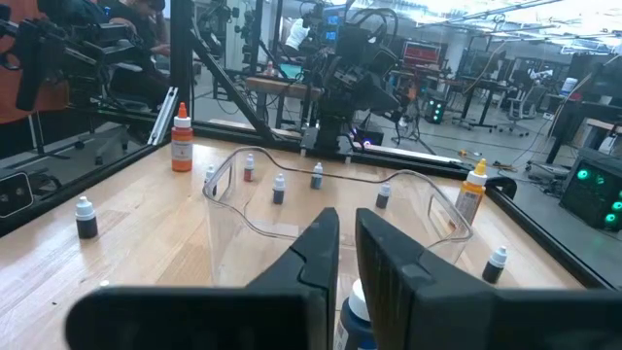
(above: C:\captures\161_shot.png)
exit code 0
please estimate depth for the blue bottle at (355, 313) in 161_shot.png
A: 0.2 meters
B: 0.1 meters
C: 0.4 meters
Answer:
A
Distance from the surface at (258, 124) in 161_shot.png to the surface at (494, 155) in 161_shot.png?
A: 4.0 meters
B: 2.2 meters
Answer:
A
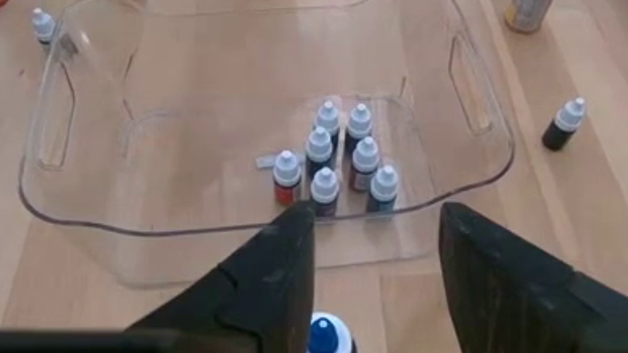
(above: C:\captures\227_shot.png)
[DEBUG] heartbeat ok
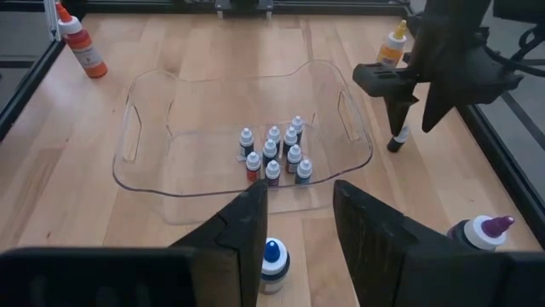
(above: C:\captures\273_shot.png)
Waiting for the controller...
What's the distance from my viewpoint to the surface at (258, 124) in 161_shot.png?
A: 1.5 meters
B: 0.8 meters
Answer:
B
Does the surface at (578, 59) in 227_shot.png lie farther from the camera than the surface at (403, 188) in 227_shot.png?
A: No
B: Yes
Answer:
B
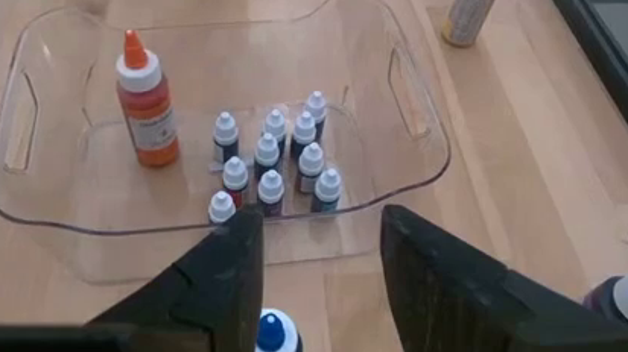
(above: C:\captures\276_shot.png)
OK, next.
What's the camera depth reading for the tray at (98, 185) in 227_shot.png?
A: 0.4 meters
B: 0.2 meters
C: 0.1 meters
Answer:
A
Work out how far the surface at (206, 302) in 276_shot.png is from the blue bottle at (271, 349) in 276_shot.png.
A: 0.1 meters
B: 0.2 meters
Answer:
B
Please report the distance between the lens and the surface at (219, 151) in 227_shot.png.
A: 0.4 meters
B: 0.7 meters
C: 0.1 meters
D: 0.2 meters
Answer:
A
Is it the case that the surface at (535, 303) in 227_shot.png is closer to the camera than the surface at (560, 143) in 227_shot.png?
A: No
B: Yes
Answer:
B
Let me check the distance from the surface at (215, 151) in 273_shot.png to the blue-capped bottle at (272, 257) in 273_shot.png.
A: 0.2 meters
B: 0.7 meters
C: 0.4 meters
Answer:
A
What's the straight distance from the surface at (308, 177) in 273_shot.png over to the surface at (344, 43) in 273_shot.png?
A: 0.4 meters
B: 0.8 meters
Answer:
A
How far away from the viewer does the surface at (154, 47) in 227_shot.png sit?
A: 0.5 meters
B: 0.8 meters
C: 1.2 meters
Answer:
A
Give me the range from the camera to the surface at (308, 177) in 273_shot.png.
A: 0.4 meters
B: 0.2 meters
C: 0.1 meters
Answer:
A
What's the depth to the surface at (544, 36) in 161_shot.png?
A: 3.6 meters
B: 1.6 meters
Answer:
A
